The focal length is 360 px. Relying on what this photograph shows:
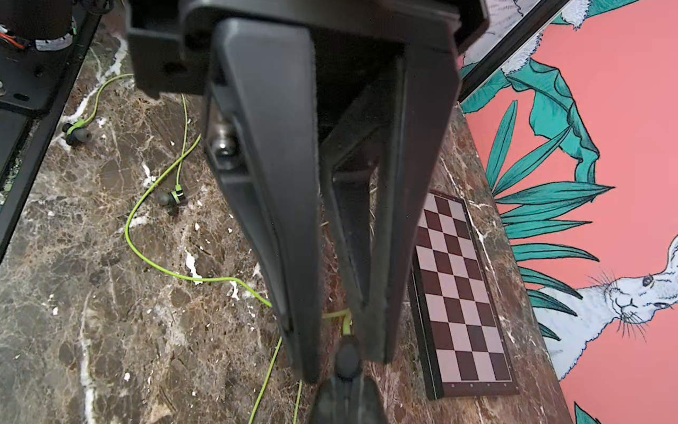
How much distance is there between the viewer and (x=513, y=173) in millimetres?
740

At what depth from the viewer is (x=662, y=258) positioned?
52.6 centimetres

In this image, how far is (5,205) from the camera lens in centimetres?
29.0

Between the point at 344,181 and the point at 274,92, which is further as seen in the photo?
the point at 344,181

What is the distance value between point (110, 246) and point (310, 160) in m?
0.306

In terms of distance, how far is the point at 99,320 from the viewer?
29.1cm

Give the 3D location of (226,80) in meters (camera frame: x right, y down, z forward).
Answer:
(-0.026, -0.029, 0.082)

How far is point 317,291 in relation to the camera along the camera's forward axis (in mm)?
89

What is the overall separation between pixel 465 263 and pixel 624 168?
31.8 centimetres

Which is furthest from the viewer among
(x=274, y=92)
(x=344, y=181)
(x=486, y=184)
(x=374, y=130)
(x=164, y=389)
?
(x=486, y=184)

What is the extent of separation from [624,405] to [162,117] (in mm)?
734

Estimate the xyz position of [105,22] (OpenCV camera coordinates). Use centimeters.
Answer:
(-27.5, -20.8, 41.1)

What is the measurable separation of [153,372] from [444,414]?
1.057ft

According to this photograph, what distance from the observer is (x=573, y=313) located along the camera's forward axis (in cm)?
61.4

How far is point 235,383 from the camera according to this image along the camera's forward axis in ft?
1.067

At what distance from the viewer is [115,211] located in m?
0.331

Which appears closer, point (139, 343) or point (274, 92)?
point (274, 92)

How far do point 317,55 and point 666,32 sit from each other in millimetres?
740

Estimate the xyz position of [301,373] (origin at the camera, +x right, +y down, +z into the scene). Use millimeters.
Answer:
(-9, 37, 91)

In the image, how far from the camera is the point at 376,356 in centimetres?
10.4

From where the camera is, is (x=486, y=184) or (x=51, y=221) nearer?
(x=51, y=221)

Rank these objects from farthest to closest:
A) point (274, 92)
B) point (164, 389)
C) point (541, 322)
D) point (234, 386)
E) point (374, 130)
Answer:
point (541, 322)
point (234, 386)
point (164, 389)
point (374, 130)
point (274, 92)

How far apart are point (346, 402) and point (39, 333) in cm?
29.2
